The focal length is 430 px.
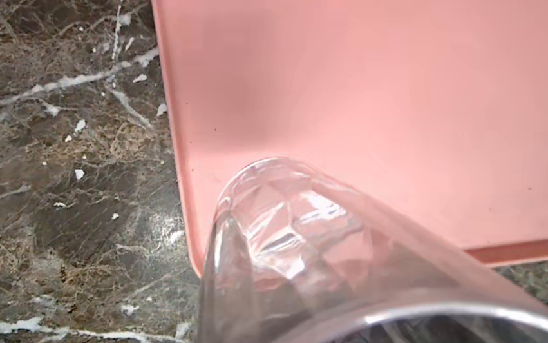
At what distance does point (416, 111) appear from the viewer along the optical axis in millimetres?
298

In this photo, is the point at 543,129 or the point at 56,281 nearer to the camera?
the point at 56,281

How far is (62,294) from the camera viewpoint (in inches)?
11.53

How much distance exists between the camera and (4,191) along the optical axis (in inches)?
10.49

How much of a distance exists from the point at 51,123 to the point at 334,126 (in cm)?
18.4

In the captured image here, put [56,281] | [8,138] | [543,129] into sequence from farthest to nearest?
1. [543,129]
2. [56,281]
3. [8,138]

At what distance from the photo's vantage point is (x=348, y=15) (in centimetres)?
27.4

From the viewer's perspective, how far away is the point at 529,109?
1.018 feet

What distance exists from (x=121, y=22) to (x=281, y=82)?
106 mm

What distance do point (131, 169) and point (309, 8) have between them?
0.485 ft

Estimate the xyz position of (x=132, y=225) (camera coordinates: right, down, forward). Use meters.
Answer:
(-0.099, 0.035, 0.288)

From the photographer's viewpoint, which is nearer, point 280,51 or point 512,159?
point 280,51

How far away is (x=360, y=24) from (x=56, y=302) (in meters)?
0.271

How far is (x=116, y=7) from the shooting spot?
0.250 meters

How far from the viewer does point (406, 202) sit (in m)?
0.314

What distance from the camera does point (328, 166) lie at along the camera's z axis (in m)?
0.297

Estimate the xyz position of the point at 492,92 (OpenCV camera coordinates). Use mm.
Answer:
(132, -47, 303)

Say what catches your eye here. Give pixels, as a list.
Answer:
- clear faceted glass (353, 317)
